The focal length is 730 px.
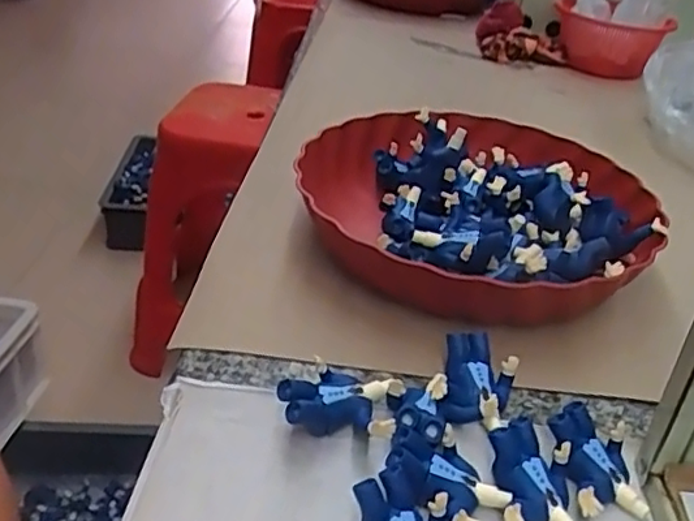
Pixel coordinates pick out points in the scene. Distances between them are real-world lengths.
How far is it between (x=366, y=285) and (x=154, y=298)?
3.319ft

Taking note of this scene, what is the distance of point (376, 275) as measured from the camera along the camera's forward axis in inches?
16.91

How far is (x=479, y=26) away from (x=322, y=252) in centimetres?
67.7

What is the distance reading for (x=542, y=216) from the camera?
0.497 metres

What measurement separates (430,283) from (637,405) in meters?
0.129

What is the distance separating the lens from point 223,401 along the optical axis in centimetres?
36.5

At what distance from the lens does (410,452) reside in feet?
1.039

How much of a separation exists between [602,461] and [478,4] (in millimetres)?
937

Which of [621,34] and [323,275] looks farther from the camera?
[621,34]

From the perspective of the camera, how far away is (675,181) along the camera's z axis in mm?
660

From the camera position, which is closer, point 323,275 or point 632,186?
point 323,275

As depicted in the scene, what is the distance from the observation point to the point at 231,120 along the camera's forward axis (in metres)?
1.332

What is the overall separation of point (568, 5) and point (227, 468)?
2.692 ft

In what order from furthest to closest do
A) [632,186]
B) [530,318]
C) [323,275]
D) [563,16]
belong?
[563,16]
[632,186]
[323,275]
[530,318]

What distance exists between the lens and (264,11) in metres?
2.275

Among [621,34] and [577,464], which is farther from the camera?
[621,34]

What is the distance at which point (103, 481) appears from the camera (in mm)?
1168

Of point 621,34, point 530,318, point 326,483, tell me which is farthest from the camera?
point 621,34

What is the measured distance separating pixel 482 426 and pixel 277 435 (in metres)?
0.101

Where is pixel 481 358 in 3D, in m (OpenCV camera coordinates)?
(0.071, 0.052, 0.381)

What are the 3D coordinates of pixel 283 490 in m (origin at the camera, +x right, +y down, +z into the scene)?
(-0.029, 0.103, 0.329)

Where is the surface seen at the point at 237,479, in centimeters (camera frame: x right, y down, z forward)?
(-5.0, 10.0, 33.4)

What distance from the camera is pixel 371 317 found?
0.446m
